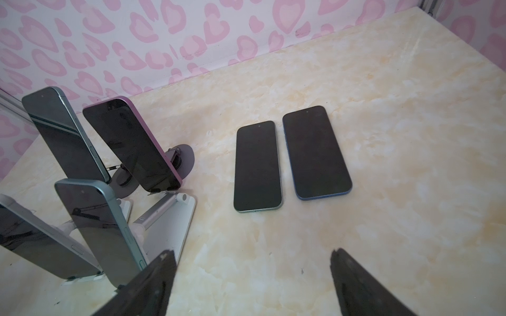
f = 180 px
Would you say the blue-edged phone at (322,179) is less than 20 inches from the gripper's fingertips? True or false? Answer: true
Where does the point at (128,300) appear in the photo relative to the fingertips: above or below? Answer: below
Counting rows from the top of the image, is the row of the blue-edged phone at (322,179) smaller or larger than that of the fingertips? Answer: smaller
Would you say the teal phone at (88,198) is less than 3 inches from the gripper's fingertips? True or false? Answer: false
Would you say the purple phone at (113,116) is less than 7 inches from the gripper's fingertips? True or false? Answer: false
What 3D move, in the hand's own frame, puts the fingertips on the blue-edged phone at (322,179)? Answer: right 3.8 inches, down 1.7 inches, forward 5.4 inches
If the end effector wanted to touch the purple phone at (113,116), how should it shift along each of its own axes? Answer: left 6.8 inches, up 1.2 inches, forward 6.4 inches
